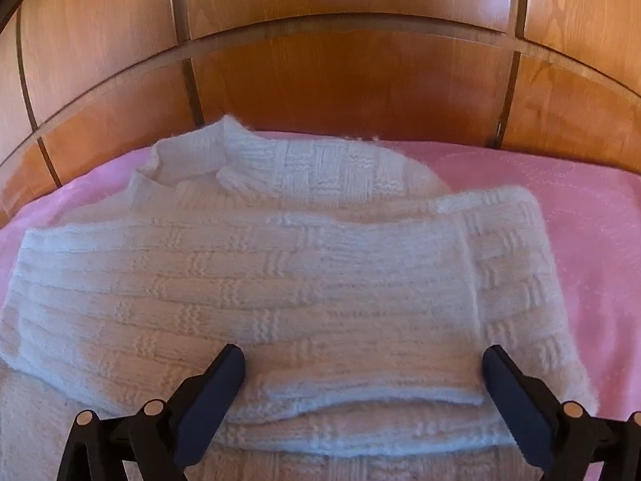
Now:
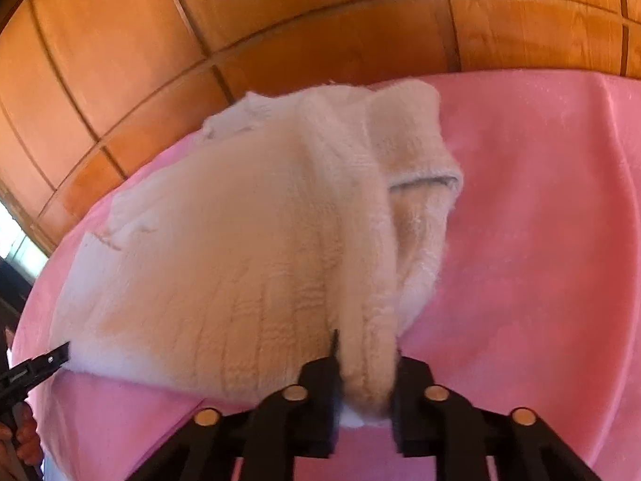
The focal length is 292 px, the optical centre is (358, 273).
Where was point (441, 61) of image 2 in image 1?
[484, 127]
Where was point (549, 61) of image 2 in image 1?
[590, 152]
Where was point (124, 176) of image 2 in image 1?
[56, 182]
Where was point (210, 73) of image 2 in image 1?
[179, 69]
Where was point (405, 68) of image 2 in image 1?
[440, 125]
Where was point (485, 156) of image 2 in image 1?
[593, 341]
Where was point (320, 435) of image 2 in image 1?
on the gripper
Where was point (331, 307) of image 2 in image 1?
out of view
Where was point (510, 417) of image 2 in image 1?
on the gripper
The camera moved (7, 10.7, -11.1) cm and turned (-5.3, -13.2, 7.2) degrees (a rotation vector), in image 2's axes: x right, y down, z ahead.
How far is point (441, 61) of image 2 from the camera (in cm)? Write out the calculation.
Match in image 1: (484, 127)
Lens distortion: too large to triangulate
Estimated depth ≈ 37.4 cm
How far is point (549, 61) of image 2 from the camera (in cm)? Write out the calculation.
Match in image 1: (590, 152)
Lens distortion: too large to triangulate
Estimated depth ≈ 32.7 cm
